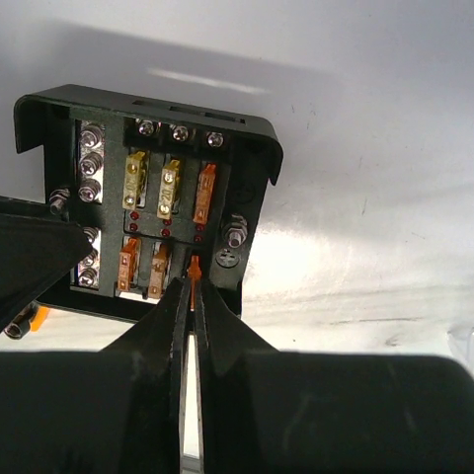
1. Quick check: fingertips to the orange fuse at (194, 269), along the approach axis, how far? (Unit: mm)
8 millimetres.
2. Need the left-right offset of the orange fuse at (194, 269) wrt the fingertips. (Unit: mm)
4 millimetres right.
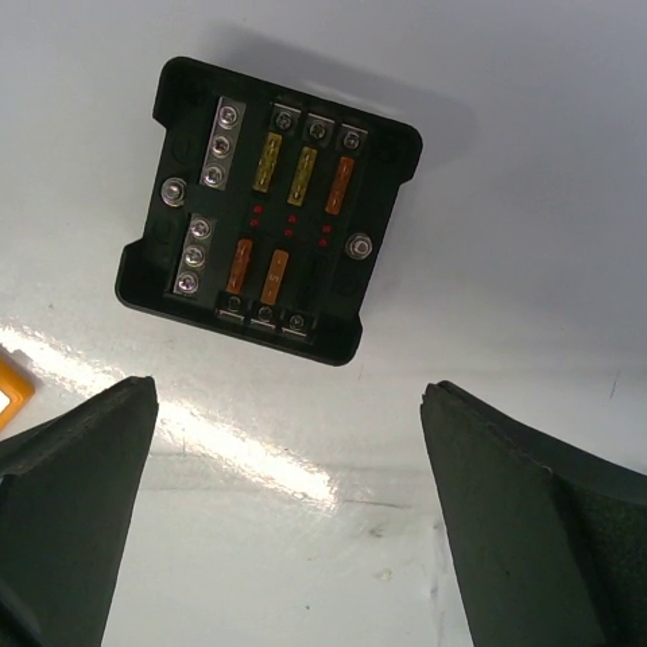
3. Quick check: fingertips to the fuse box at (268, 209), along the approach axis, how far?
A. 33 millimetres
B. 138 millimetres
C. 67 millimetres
C.
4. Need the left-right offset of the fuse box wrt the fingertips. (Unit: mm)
5 millimetres left.
